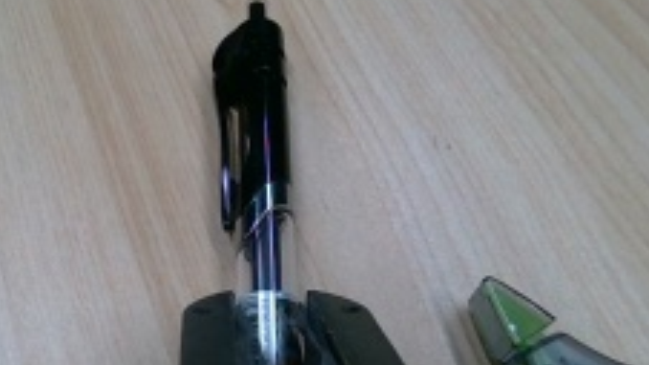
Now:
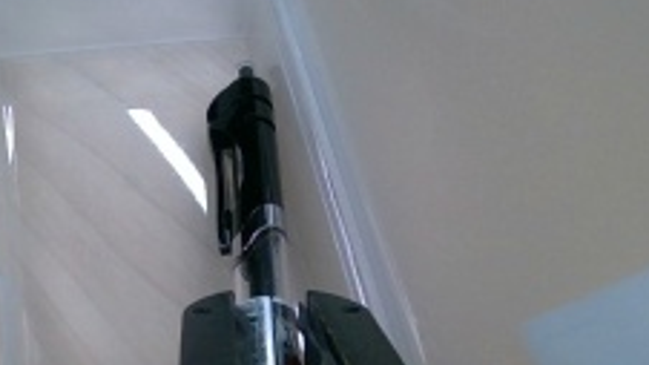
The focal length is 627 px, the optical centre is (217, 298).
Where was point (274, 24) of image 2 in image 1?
out of view
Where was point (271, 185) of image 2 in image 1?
moved
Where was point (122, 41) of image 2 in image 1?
out of view
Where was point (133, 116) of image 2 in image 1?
out of view
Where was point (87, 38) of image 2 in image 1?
out of view
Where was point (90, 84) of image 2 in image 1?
out of view
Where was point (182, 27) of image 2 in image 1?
out of view
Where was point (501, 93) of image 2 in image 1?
out of view
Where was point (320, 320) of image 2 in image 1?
on the gripper
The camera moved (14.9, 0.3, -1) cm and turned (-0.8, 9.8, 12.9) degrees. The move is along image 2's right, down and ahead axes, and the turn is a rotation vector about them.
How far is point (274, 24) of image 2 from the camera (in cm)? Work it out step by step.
In image 1: out of view, so can't triangulate
Depth by eye ≈ 17.0 cm
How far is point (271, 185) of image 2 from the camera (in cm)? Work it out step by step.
In image 1: it moved, so can't triangulate
Depth by eye ≈ 11.8 cm
